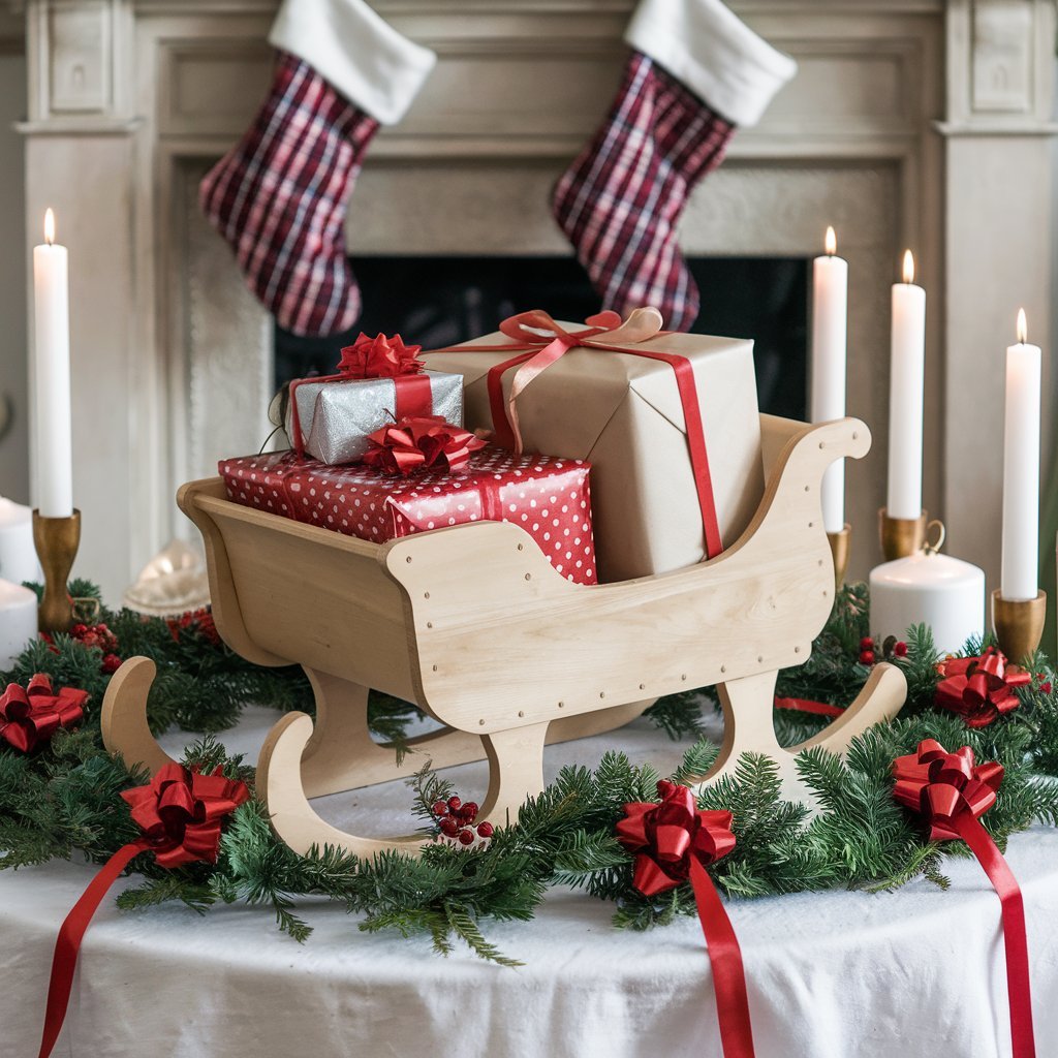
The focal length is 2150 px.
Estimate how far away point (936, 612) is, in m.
1.588
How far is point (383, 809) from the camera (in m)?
1.437
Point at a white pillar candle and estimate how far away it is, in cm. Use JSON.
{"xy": [52, 375], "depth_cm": 162.0}
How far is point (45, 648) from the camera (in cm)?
158.4
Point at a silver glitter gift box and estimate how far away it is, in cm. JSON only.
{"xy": [360, 411], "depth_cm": 140.4}
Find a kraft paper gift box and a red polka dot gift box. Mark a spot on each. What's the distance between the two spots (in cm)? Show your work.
Kraft paper gift box: pixel (636, 438), depth ≈ 138.1 cm
Red polka dot gift box: pixel (431, 499), depth ≈ 132.6 cm
Difference across the image ≈ 13.6 cm
Depth difference = 138.1 − 132.6 = 5.5 cm
Straight-line distance = √(difference across the image² + depth difference²) = √(13.6² + 5.5²) = 14.7 cm
